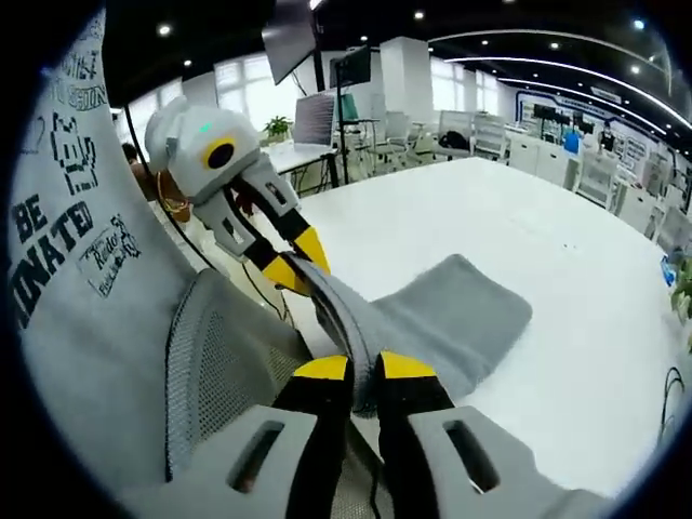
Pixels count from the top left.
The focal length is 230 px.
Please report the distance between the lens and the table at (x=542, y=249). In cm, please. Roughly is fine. 40 cm.
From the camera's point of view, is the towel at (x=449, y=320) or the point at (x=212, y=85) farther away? The point at (x=212, y=85).
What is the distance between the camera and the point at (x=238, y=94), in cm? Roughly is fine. 320 cm.
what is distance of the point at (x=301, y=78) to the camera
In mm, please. 3605 mm.
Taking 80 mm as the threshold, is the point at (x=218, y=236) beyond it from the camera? Yes.
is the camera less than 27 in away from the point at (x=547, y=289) Yes.
